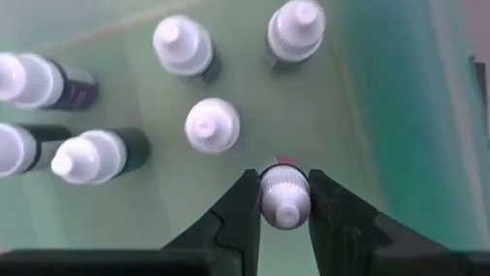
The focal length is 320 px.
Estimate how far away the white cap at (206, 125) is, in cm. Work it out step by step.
Real size ≈ 1.7 cm
Edge pixels: (184, 125), (240, 125)
Size in pixels = 240 - 184 = 56 px
Distance = focal length × real size / size in pixels = 320 × 1.7 / 56 = 9.7 cm
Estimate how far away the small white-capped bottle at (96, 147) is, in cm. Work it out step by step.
Real size ≈ 1.7 cm
Edge pixels: (89, 130), (110, 179)
Size in pixels = √((110 - 89)² + (179 - 130)²) = 53 px
Distance = focal length × real size / size in pixels = 320 × 1.7 / 53 = 10.3 cm
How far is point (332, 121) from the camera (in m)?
0.13
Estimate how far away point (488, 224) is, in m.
0.13
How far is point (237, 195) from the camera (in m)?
0.09
